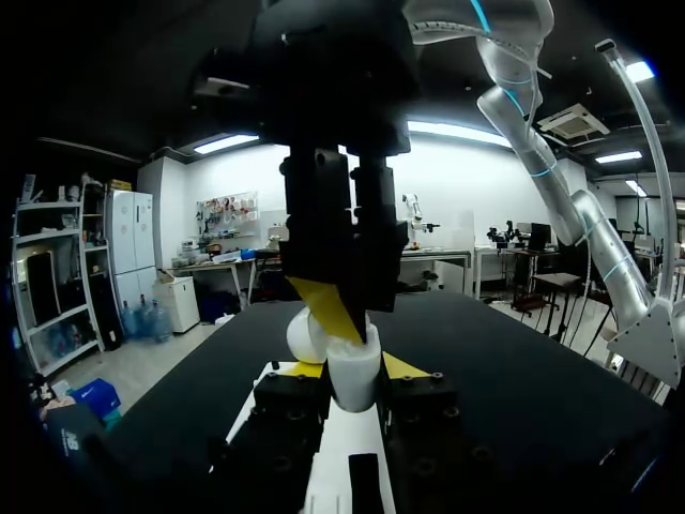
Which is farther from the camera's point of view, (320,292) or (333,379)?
(333,379)

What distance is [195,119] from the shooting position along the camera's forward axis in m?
2.09

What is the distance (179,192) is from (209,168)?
0.65 meters

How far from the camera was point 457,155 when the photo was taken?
3.01 meters

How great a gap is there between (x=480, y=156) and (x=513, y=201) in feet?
3.17

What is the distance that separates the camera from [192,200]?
2857 millimetres

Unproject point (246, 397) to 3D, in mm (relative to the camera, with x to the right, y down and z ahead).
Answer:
(-147, 169, 237)

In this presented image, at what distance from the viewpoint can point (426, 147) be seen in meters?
2.98

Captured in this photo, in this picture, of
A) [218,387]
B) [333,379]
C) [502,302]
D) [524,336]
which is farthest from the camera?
[502,302]

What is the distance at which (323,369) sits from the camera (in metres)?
0.10

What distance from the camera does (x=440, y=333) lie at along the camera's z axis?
415 millimetres

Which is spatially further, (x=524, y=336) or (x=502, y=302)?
(x=502, y=302)

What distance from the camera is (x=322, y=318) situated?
89 millimetres

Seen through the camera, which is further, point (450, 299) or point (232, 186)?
point (232, 186)

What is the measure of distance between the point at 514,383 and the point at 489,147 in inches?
164.04

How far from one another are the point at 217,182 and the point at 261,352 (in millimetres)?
3565

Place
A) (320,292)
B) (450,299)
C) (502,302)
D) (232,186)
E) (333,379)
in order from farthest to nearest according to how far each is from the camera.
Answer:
(232,186)
(502,302)
(450,299)
(333,379)
(320,292)

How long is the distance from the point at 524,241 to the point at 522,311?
1.09 meters

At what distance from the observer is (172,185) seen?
250.5 cm

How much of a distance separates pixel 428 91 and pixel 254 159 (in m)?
2.79

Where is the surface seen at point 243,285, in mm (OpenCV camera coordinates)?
(-1606, 220, 2874)

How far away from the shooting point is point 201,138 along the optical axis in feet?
7.72

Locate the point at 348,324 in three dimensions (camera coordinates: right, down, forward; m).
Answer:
(-0.004, 0.022, 0.086)
